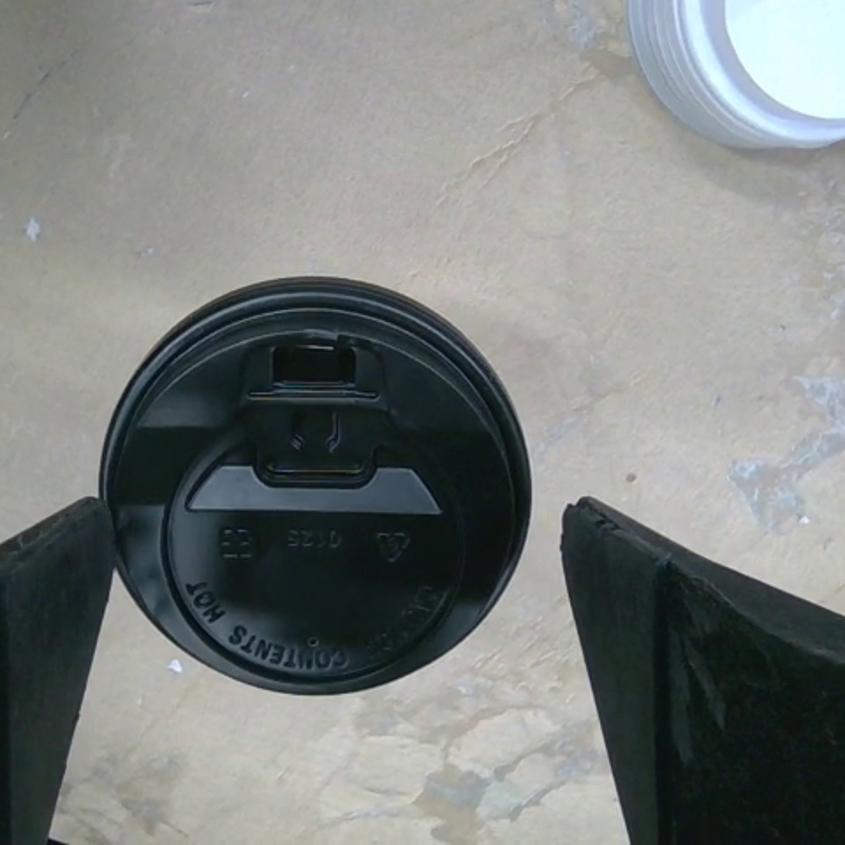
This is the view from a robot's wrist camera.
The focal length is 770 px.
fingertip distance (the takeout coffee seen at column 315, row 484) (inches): 0.3
